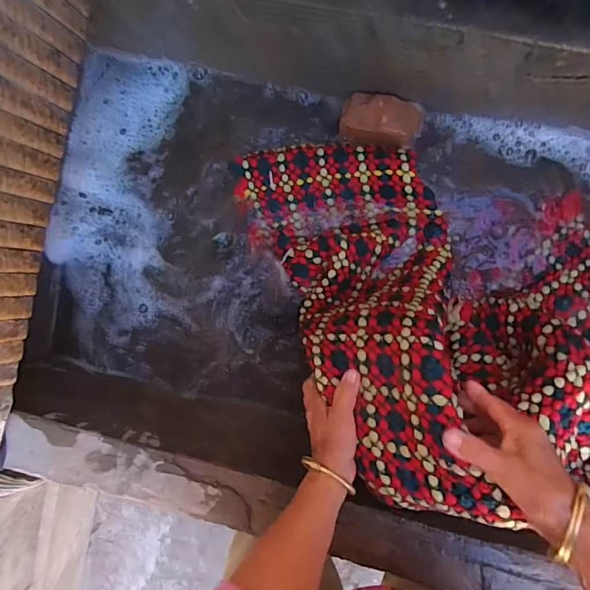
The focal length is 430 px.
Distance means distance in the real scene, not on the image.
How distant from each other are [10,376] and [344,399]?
0.391 meters

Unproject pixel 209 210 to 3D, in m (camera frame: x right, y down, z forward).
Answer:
(-0.128, -0.126, 0.640)

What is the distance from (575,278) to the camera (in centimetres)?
57.7

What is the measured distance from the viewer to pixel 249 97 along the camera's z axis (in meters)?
0.633

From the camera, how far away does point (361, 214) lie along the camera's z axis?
2.088 ft

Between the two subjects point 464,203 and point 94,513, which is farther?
point 94,513

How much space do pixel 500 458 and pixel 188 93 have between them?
2.003 ft

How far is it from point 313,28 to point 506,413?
46.6 cm

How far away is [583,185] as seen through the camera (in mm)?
585

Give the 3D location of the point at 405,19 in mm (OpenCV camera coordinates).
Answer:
(119, -297, 462)

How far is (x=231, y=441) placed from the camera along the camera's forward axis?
55.4 cm

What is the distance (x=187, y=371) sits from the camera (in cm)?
65.9

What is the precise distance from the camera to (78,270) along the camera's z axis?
2.146ft

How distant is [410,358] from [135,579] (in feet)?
3.676

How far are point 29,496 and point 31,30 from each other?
2.778ft

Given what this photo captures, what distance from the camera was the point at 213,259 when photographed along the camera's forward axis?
0.647 metres

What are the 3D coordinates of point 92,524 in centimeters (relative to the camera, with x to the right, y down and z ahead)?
(-53.7, 60.9, 113.6)

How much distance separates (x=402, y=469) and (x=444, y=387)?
0.322 feet

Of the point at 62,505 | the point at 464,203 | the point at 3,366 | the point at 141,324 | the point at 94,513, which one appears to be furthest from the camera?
the point at 94,513

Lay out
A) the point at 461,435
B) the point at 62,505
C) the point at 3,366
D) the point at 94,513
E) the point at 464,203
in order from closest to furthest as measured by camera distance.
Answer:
the point at 461,435, the point at 3,366, the point at 464,203, the point at 62,505, the point at 94,513

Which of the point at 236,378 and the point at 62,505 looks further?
the point at 62,505

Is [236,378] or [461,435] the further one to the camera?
[236,378]

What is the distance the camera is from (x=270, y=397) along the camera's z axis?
0.674 metres
